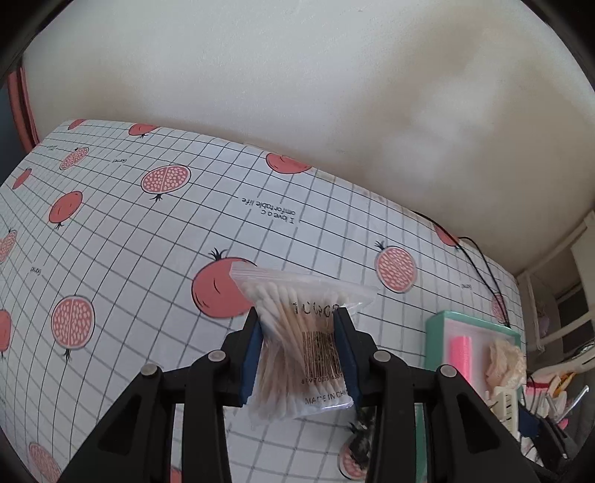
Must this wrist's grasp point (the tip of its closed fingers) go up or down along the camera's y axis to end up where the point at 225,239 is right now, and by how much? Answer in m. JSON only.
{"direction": "up", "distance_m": 0.052}

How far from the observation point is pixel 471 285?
28.7cm

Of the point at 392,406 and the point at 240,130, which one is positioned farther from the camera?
the point at 240,130

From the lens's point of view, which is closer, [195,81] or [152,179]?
[152,179]

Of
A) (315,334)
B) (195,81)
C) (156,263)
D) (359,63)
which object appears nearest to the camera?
(315,334)

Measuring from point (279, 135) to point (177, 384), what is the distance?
0.398m

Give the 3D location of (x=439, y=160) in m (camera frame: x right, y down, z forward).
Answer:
(0.247, -0.162, 0.309)

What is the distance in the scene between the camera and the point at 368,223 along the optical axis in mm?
295

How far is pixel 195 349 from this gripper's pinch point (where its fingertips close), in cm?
10.6

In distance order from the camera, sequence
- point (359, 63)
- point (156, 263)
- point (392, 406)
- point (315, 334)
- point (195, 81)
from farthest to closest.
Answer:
point (195, 81)
point (359, 63)
point (156, 263)
point (315, 334)
point (392, 406)

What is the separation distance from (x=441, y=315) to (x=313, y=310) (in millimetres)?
182

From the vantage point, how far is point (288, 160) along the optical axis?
324 mm

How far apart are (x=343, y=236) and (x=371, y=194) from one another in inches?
4.13

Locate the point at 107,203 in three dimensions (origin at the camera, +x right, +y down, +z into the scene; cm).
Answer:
(-24.8, -7.0, 22.4)

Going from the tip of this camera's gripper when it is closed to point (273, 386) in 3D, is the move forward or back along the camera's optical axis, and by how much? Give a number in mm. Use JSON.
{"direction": "back", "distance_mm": 29}

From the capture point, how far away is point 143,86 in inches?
12.22

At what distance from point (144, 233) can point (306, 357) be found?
22.1 centimetres

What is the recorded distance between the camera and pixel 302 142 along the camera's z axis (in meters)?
0.368

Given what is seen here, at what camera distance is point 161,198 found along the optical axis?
245 millimetres

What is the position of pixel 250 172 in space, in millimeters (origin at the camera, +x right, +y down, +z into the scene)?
(-61, -114, 296)

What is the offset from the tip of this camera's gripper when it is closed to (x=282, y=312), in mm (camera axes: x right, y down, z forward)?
(-6, -5, -15)

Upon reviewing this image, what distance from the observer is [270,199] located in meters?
0.279

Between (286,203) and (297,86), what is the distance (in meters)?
0.201

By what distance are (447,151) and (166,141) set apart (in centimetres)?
46.9

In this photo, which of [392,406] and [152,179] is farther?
[152,179]

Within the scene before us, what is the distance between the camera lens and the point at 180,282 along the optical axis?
201 mm

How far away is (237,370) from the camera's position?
2.79 inches
